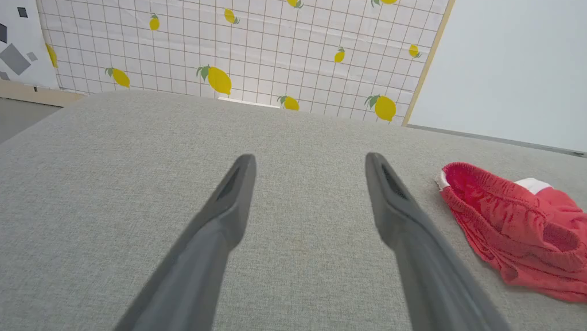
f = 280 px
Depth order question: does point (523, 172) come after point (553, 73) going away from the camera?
No
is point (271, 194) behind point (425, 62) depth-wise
No
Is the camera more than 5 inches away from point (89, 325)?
Yes
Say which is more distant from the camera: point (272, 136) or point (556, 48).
point (556, 48)
